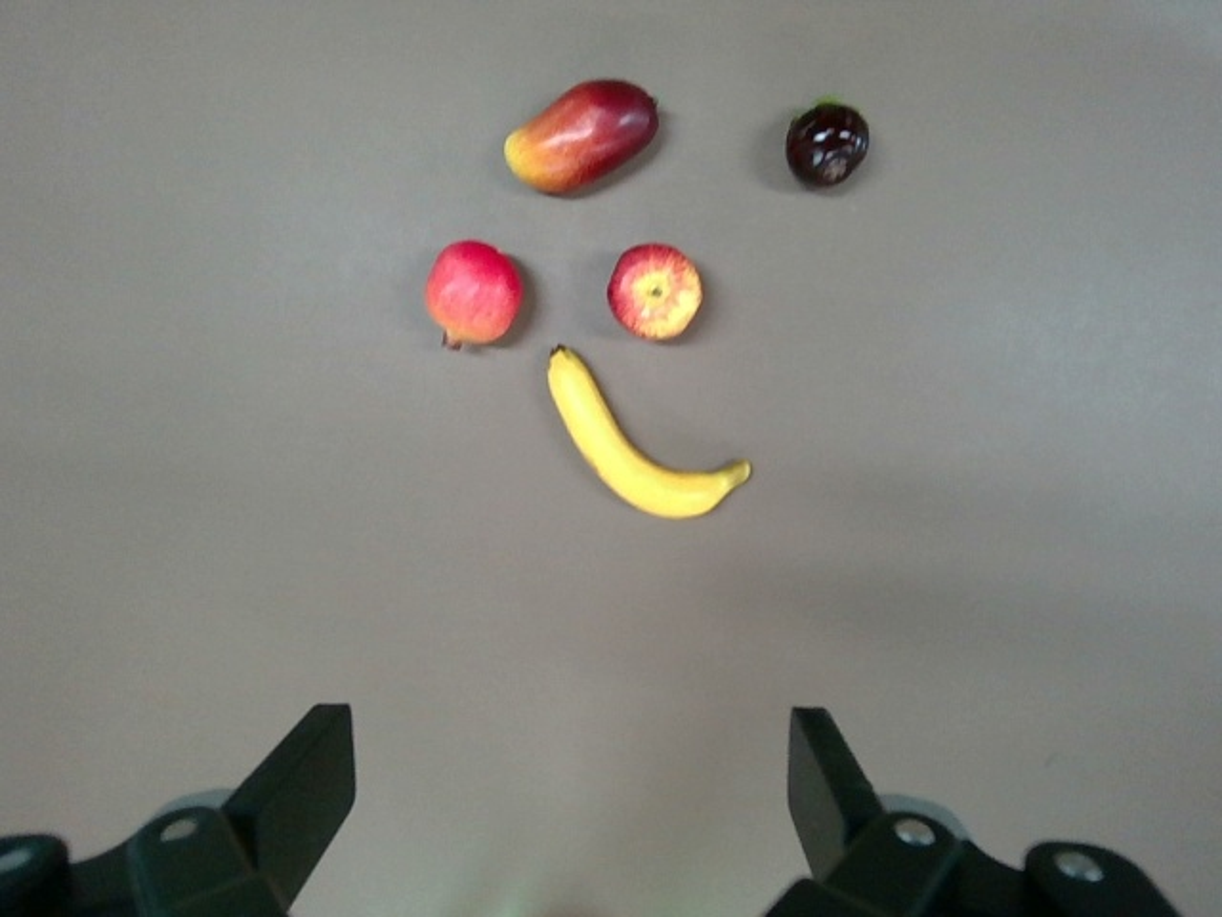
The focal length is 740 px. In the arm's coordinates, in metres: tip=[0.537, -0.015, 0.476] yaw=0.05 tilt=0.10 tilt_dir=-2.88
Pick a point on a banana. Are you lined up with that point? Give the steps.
Banana: at (663, 491)
Spot straight below the gripper: (656, 483)
Gap right in the image ≈ 0.006 m
Gap up in the image ≈ -0.007 m
Image right, in the arm's axes = (cos(yaw), sin(yaw)) = (cos(0.05), sin(0.05)) = (0.999, 0.050)
Image up, in the arm's axes = (-sin(yaw), cos(yaw)) = (-0.050, 0.999)
Move = gap right × image right + gap up × image up = 0.006 × (0.999, 0.050) + (-0.007) × (-0.050, 0.999) = (0.006, -0.007) m
Target = tip + move = (0.537, -0.015) + (0.006, -0.007) = (0.543, -0.022) m
Distance to move = √(0.006² + (-0.007)²) = 0.009 m
Lined up (within 0.02 m)? 0.009 < 0.02, so yes
